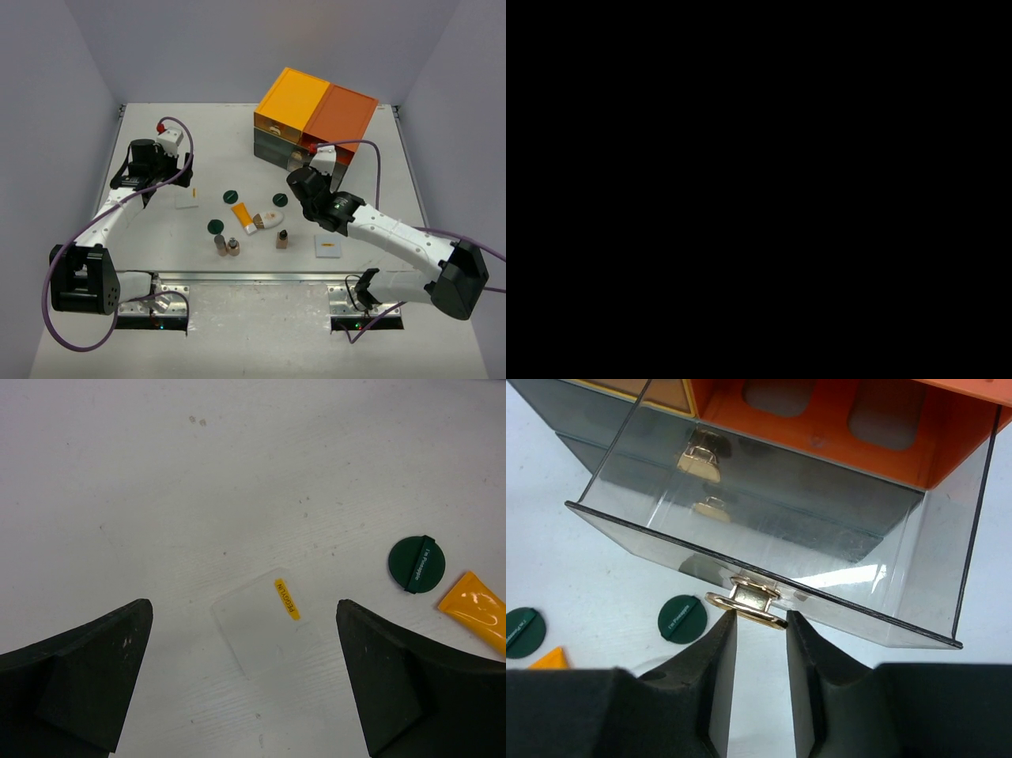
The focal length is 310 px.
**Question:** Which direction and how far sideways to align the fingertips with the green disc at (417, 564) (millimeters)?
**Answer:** right: 152 millimetres

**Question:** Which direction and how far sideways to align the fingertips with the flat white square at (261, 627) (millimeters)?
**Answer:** right: 11 millimetres

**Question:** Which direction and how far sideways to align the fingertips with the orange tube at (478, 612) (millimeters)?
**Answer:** right: 204 millimetres

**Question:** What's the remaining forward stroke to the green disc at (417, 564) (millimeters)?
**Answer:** 99 millimetres

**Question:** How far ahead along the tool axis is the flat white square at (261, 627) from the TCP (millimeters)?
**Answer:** 54 millimetres

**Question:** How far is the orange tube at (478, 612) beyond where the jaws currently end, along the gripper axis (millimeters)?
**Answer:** 61 millimetres

